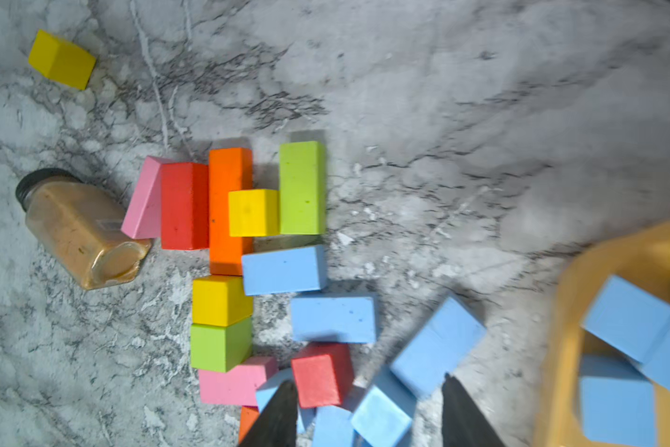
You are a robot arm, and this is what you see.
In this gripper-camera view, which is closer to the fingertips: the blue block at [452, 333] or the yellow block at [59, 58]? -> blue block
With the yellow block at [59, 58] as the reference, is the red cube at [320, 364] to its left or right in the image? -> right
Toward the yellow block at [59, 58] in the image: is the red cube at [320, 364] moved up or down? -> up
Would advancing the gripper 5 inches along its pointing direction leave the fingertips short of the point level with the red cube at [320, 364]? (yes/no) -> No
